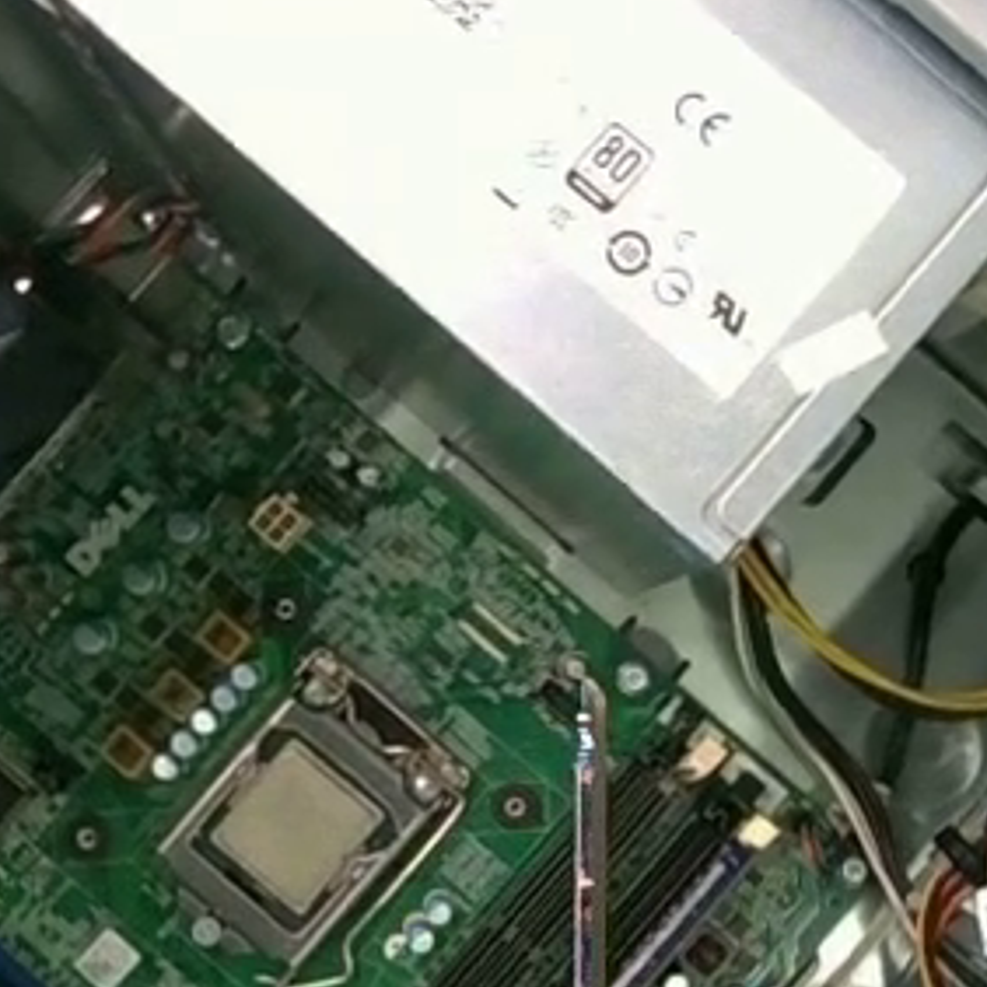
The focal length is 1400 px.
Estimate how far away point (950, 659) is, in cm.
35.5
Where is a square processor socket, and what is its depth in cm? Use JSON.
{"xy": [330, 806], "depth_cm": 33.8}
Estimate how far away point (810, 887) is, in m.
0.34
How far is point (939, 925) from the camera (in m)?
0.32
